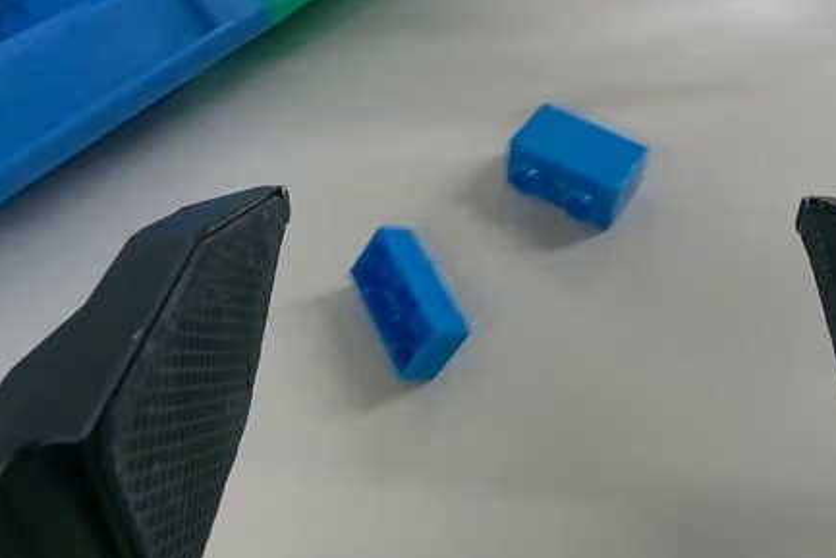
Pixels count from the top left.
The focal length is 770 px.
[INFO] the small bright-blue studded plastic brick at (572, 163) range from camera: 194 mm.
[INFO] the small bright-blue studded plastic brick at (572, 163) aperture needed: 33 mm.
